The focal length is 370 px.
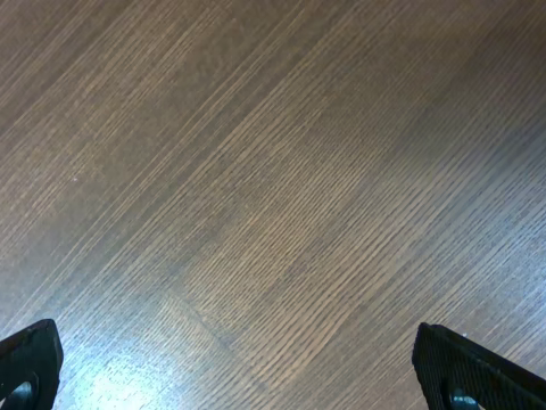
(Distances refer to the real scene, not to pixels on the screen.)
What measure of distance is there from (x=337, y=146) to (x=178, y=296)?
149mm

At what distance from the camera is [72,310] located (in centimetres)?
25.1

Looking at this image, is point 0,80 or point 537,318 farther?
point 0,80

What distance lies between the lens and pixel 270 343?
24.6 centimetres

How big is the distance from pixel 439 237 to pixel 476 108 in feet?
0.289

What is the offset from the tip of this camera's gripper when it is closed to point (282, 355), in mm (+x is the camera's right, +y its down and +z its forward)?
(13, 65, 150)

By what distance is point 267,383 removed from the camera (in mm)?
244

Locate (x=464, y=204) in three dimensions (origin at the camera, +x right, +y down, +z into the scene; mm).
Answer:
(124, 0, 247)

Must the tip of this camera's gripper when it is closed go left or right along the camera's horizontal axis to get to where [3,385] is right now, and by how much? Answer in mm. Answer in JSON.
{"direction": "left", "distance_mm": 45}

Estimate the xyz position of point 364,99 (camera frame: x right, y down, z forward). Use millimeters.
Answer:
(61, -71, 253)

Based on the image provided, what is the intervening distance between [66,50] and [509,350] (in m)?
0.365

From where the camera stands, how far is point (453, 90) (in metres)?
0.252

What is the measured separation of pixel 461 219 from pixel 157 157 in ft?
0.681

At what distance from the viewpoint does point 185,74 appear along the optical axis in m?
0.258

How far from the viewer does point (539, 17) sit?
25.3 centimetres

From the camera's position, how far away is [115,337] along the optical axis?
24.9cm

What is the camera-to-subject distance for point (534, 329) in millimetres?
241

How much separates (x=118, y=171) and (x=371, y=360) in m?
0.214

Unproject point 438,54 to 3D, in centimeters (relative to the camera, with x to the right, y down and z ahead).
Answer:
(11.0, -10.1, 25.3)

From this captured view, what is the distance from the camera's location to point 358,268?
0.247 metres

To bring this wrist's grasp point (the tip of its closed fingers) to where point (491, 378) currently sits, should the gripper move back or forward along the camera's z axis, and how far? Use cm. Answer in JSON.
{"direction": "back", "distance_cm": 2.4}

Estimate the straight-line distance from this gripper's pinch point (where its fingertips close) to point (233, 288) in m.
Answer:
0.157

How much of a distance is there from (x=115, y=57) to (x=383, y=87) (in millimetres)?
192
